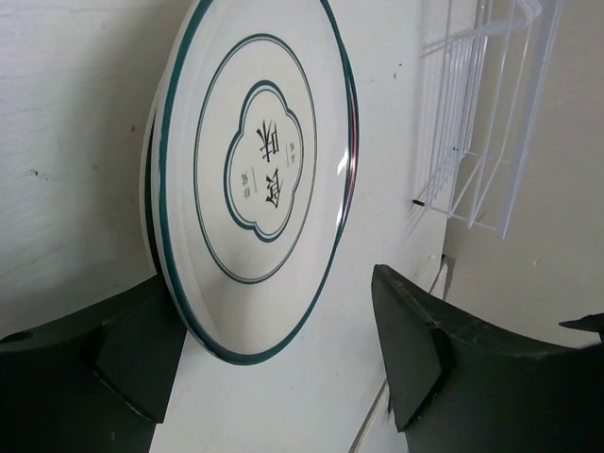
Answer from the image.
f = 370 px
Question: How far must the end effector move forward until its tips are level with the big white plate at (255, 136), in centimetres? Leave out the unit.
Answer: 6

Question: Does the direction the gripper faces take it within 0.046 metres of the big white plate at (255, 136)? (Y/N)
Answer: Y

